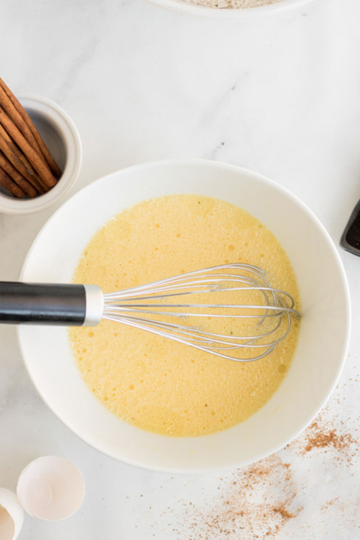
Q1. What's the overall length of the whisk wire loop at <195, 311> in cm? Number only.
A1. 12.7

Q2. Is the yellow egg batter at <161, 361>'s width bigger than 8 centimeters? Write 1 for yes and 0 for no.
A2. 1

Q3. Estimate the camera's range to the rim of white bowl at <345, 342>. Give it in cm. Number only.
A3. 50.3

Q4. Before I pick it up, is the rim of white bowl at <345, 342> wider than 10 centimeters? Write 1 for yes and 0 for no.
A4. 1

